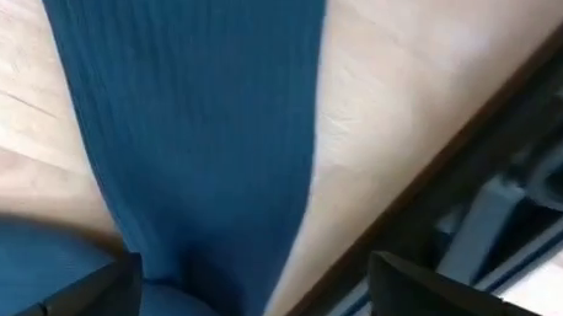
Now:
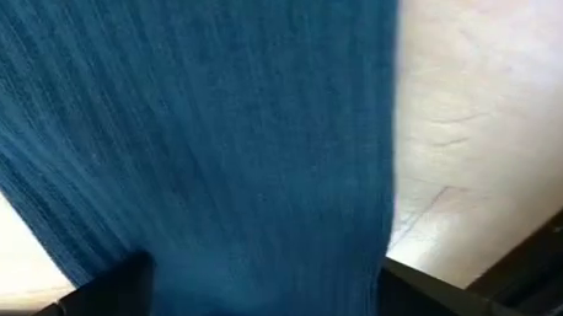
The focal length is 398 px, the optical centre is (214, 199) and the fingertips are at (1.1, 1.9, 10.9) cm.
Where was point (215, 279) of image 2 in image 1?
[190, 197]
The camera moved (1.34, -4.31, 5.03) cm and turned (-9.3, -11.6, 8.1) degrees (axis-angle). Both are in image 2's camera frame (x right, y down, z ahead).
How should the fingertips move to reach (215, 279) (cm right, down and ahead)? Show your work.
Same point in image 1: (190, 197)
Lens distortion: small
Corrected for the turn = (190, 197) rotated by (9.3, 11.6, -8.1) degrees = (266, 129)
Disparity in y = 129 - 279 = -150 px
Pixels from centre = 129 - 199 = -70 px
Depth = (focal length × move down - pixels from centre × move ahead) / disparity = (398 × (-4.31) - (-70) × 5.03) / (-150) = (-1715.38 - (-352.1)) / (-150) = -1363.28 / (-150) = 9.1 cm
Right of the camera = (x - centre x) × depth / focal length = (215 - 214) × 9.1 / 398 = 0.0 cm
Down from the camera = (y - centre y) × depth / focal length = (279 - 199) × 9.1 / 398 = 1.8 cm
Offset = (right, down, depth) - fingertips = (0.0, 1.8, 9.1) - (1.1, 1.9, 10.9) = (-1.1, -0.1, -1.8) cm
Between the fingers? yes
